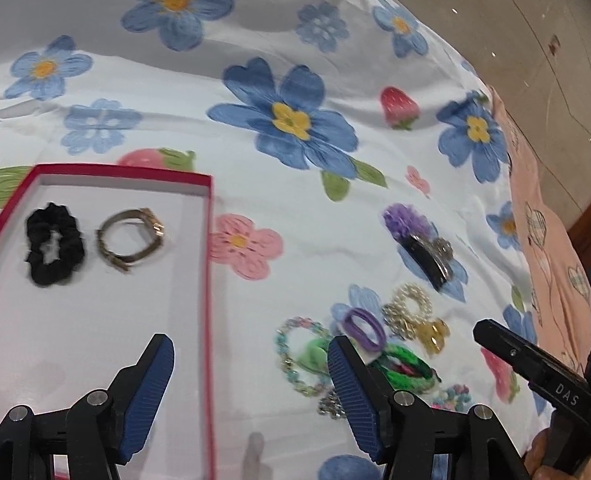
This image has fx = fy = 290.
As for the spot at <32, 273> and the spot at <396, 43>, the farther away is the spot at <396, 43>.
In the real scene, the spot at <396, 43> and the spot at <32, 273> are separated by 73 cm, point to point.
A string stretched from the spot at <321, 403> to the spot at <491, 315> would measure 39 cm.
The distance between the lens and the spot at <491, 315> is 42 cm.
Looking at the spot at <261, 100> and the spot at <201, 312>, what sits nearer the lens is the spot at <201, 312>.
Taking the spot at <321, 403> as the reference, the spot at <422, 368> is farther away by 4 cm.
